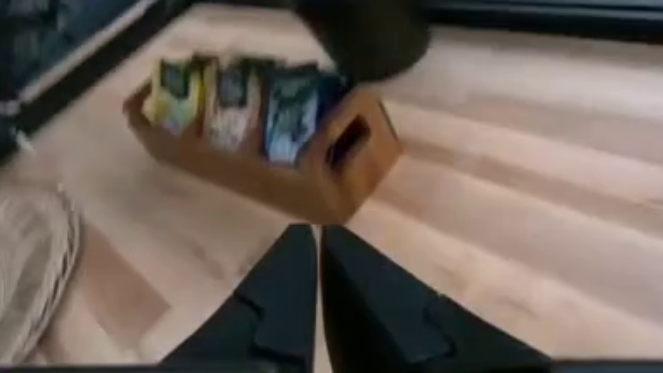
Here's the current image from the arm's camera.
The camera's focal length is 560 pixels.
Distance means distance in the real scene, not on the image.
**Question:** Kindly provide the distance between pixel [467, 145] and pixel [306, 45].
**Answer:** approximately 24.6 cm

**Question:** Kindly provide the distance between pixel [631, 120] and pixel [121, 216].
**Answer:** approximately 38.4 cm

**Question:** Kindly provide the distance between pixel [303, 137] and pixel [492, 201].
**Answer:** approximately 12.0 cm

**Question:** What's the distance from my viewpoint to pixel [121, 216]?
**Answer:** approximately 47.2 cm

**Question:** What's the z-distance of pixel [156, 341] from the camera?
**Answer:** approximately 35.7 cm

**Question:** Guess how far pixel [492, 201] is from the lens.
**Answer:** approximately 34.0 cm

